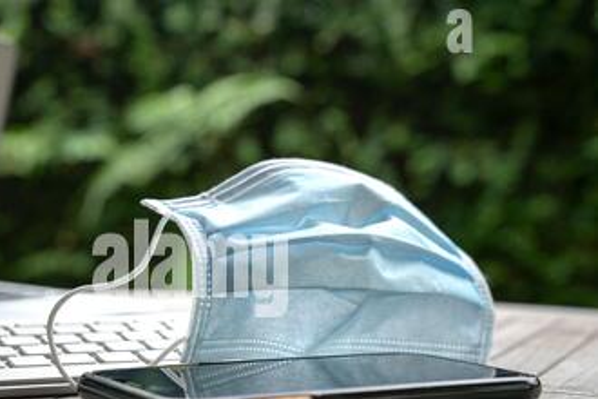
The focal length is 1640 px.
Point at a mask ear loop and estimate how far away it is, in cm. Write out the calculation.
Position in the image: (102, 289)
Edge pixels: (51, 356), (167, 222)
Apparent size = √((167 − 51)² + (356 − 222)²) = 177 px
Real size ≈ 5.9 cm
Distance from the camera = focal length × real size ÷ apparent size = 1640 × 5.9 ÷ 177 = 54.7 cm
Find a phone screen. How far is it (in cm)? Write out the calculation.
Position in the image: (303, 376)
Edge pixels: (104, 376), (520, 376)
Apparent size = 520 − 104 = 416 px
Real size ≈ 13.3 cm
Distance from the camera = focal length × real size ÷ apparent size = 1640 × 13.3 ÷ 416 = 52.4 cm
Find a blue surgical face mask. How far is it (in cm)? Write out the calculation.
Position in the image: (321, 269)
Edge pixels: (71, 291), (491, 301)
Apparent size = √((491 − 71)² + (301 − 291)²) = 420 px
Real size ≈ 14.8 cm
Distance from the camera = focal length × real size ÷ apparent size = 1640 × 14.8 ÷ 420 = 57.8 cm
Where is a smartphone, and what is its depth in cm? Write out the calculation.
Position in the image: (303, 390)
Edge pixels: (82, 394), (539, 383)
Apparent size = √((539 − 82)² + (394 − 383)²) = 457 px
Real size ≈ 14.3 cm
Distance from the camera = focal length × real size ÷ apparent size = 1640 × 14.3 ÷ 457 = 51.3 cm
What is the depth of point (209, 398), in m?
0.49
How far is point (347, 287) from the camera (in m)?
0.58
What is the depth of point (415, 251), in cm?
58.4
